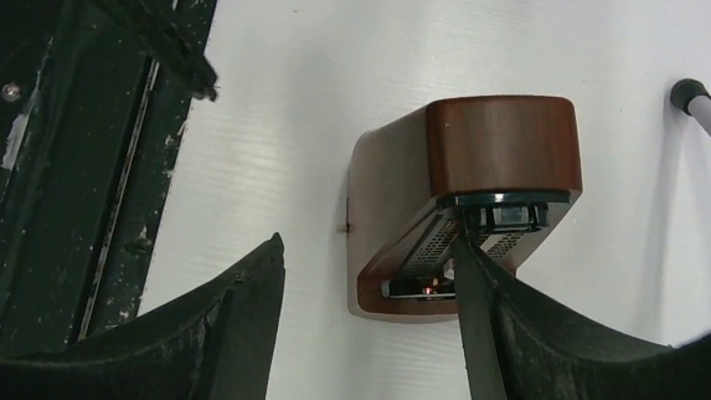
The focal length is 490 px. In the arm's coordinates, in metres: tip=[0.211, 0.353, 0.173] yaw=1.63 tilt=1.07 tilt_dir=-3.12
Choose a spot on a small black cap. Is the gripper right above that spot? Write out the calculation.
Small black cap: at (689, 88)
Going straight down, the gripper lands at: (364, 259)
Gap right in the image ≈ 0.217 m
Gap up in the image ≈ 0.114 m
Image right, in the arm's axes = (cos(yaw), sin(yaw)) = (cos(1.63), sin(1.63)) = (-0.059, 0.998)
Image up, in the arm's axes = (-sin(yaw), cos(yaw)) = (-0.998, -0.059)
Move = gap right × image right + gap up × image up = 0.217 × (-0.059, 0.998) + 0.114 × (-0.998, -0.059) = (-0.127, 0.210) m
Goal = tip + move = (0.211, 0.353) + (-0.127, 0.210) = (0.084, 0.563) m
Length of the move = √((-0.127)² + 0.210²) = 0.245 m
Lined up (within 0.02 m)? 0.245 ≥ 0.02, so no
